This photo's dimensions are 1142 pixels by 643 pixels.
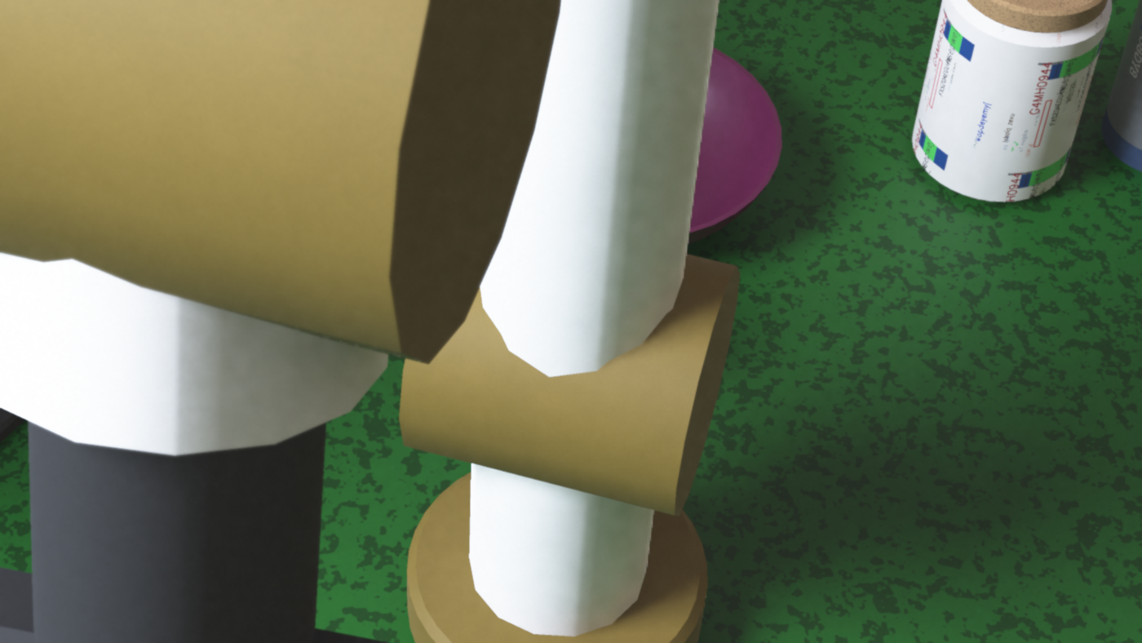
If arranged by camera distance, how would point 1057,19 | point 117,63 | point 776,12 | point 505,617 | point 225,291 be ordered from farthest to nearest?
point 776,12 → point 1057,19 → point 505,617 → point 225,291 → point 117,63

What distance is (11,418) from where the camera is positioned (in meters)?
1.067

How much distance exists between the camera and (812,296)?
116.3cm

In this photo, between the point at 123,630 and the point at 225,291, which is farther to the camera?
the point at 123,630

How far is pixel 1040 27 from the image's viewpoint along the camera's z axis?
112.4 cm

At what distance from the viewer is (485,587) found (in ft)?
3.174

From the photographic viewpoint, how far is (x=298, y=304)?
0.358 m

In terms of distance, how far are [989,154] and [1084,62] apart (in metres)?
0.074

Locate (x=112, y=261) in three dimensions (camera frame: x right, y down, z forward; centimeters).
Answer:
(-7.8, -1.0, 36.4)

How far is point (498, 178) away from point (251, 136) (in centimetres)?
8.0

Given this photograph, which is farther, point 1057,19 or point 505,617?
point 1057,19

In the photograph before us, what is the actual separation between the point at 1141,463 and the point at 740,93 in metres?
0.306

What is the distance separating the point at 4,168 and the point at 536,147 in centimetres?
41.7

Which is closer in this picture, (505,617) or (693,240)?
(505,617)

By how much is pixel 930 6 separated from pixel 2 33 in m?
1.058

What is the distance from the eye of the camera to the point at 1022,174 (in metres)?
1.198

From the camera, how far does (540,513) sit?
0.900m

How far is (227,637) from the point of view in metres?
0.424

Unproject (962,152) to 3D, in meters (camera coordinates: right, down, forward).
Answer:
(0.218, -0.094, 1.195)

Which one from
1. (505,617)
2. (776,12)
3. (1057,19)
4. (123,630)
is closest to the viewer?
(123,630)

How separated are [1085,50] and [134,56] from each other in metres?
0.883

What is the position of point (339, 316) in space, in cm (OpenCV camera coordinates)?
(-3.8, -0.1, 35.7)

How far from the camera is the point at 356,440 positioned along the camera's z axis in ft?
3.544
